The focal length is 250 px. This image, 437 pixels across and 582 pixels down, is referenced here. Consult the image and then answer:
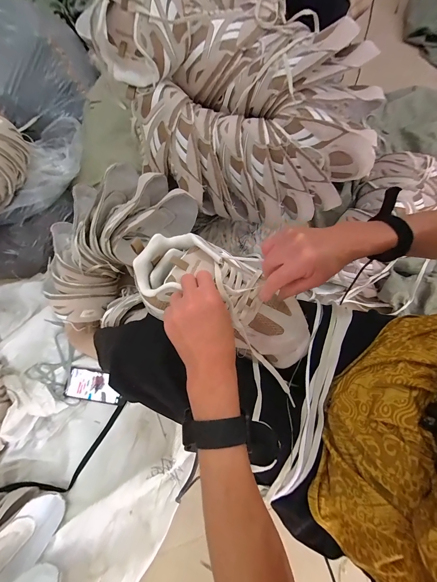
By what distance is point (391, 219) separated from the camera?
0.300 meters

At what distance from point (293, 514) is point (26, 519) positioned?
2.082ft

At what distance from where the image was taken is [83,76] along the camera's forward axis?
874mm

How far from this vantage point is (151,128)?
0.507 m

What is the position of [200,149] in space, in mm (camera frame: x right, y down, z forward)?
(-36, -289, 509)

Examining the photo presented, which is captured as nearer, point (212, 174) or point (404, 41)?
point (212, 174)

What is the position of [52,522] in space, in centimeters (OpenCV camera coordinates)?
(-38.1, 53.2, 57.1)

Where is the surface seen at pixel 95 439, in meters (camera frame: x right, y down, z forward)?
(-0.319, 0.385, 0.643)

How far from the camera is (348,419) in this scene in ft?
1.002

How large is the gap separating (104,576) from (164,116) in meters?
0.979

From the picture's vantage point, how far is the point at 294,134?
1.614ft

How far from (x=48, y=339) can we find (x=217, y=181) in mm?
620

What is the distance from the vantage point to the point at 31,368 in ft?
2.105

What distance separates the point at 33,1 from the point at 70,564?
5.836 feet

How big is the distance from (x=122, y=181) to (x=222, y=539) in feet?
2.140

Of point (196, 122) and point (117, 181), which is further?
point (117, 181)

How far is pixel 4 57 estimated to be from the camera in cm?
80.5

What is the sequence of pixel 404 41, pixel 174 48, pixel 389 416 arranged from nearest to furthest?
pixel 389 416 < pixel 174 48 < pixel 404 41

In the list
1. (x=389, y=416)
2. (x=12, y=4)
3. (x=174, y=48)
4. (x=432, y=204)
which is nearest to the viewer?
(x=389, y=416)

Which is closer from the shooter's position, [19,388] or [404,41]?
[19,388]

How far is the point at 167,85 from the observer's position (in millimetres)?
486

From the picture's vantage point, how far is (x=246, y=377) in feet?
1.345

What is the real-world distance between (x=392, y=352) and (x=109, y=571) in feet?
2.464
